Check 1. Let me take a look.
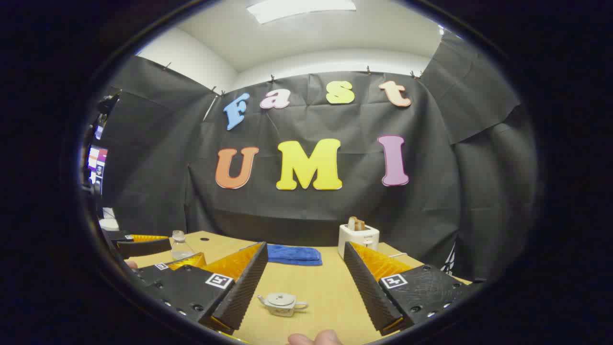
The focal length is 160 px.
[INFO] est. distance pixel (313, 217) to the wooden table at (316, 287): 42.8 cm.
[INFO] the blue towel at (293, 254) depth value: 58.2 cm.
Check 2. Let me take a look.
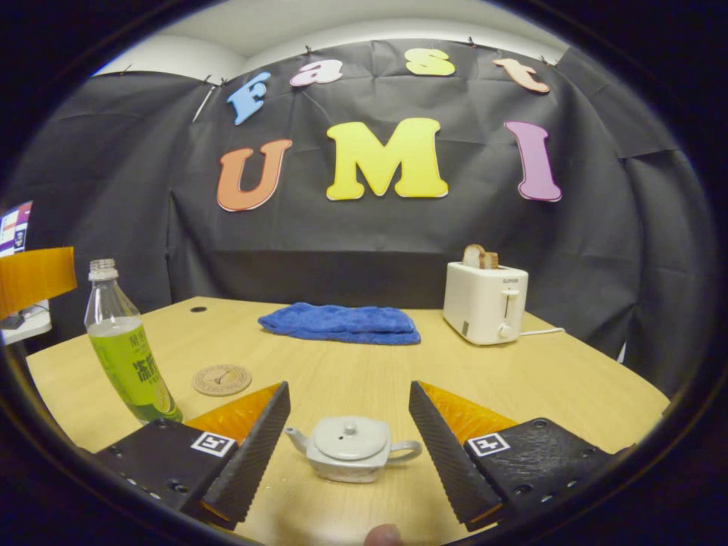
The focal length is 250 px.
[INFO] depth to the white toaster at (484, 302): 41.0 cm.
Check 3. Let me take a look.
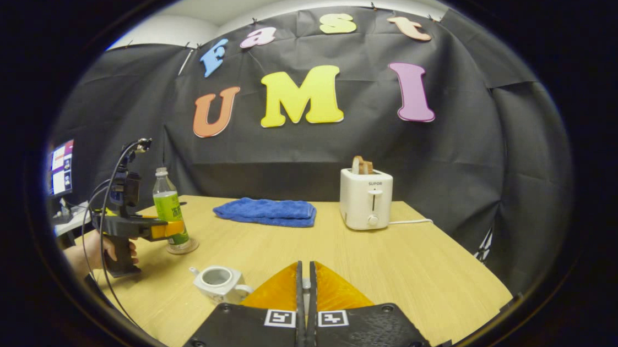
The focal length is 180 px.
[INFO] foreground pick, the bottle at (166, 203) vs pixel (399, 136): The bottle at (166, 203).
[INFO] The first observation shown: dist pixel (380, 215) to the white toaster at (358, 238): 28.8 cm.
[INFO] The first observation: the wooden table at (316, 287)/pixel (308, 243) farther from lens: Pixel (308, 243).
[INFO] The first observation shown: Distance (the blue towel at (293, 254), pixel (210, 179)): 76.2 cm.
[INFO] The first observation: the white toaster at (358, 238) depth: 49.0 cm.
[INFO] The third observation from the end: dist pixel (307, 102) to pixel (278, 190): 68.5 cm.
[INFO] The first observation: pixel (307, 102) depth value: 92.5 cm.
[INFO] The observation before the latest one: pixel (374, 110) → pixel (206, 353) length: 89.0 cm.
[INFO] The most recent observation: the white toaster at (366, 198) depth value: 42.1 cm.
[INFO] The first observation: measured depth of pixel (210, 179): 88.1 cm.
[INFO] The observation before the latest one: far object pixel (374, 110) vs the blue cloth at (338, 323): Pixel (374, 110).
